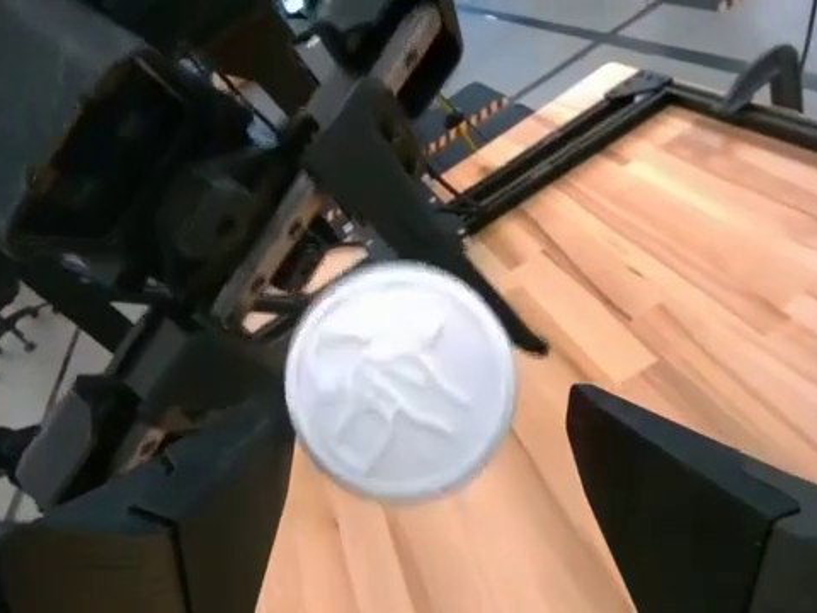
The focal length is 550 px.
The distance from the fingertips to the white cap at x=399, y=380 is 3 centimeters.
